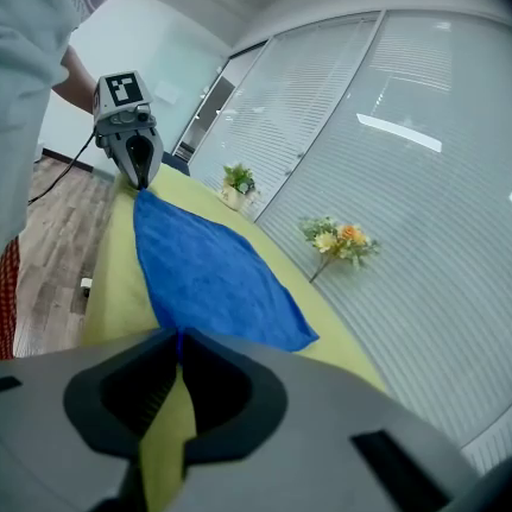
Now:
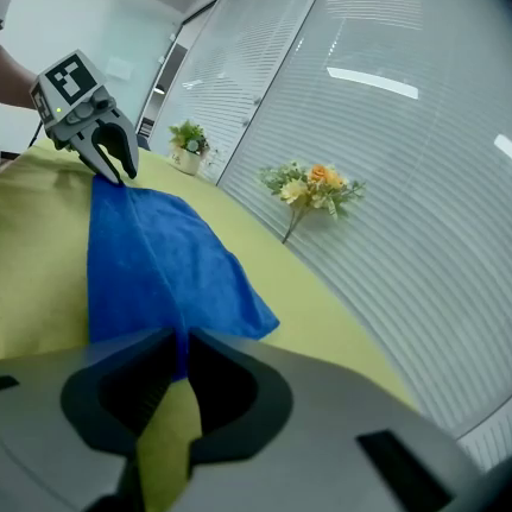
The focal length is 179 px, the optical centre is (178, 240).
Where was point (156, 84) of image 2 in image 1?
[198, 113]
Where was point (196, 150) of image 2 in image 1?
[244, 191]
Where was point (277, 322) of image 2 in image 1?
[317, 338]
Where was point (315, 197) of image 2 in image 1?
[342, 250]
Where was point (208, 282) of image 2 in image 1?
[278, 307]
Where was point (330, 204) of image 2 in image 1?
[354, 256]
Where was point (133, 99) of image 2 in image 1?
[175, 122]
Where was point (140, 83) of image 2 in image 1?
[184, 109]
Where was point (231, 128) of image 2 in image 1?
[273, 173]
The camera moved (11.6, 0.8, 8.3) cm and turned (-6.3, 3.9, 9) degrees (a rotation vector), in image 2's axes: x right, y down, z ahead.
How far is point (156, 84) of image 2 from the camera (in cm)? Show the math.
Same point in image 1: (198, 113)
Lens distortion: too large to triangulate
Depth by eye ~ 176.1 cm
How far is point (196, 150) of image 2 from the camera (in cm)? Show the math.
Same point in image 1: (244, 191)
Lens distortion: too large to triangulate
Depth by eye ~ 59.9 cm
